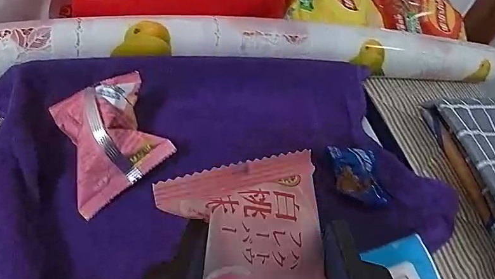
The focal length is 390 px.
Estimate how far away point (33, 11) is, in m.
0.31
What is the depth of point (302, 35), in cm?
38.2
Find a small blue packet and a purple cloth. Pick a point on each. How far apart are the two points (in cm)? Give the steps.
Small blue packet: at (352, 165), depth: about 34.7 cm
Purple cloth: at (225, 110), depth: about 35.8 cm
Offset in the image plane: about 12.6 cm
Depth offset = 35.8 - 34.7 = 1.1 cm
Distance = sqrt(offset in the image plane^2 + depth offset^2) = sqrt(12.6^2 + 1.1^2) = 12.6 cm
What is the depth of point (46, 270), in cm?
19.9
